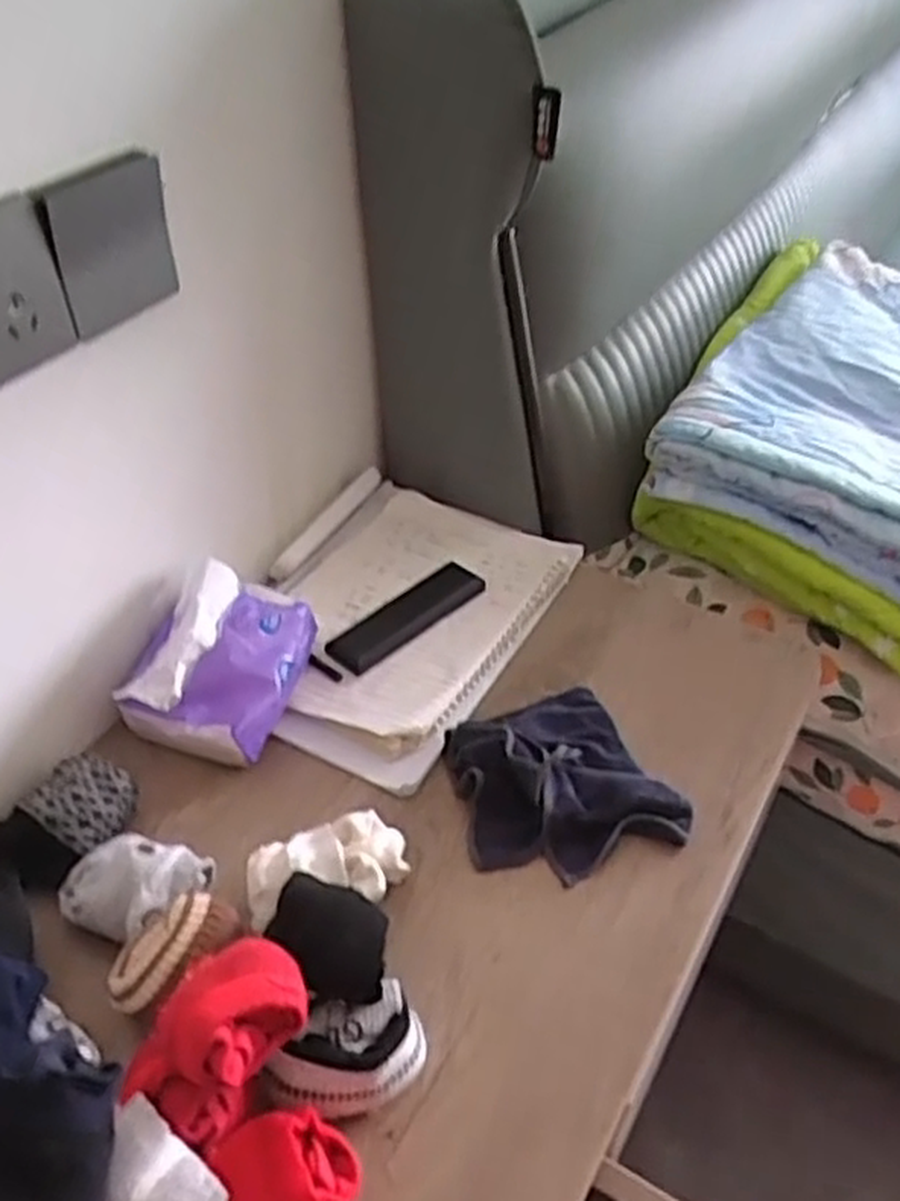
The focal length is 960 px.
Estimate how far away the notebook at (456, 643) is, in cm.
79.2
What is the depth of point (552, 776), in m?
0.64
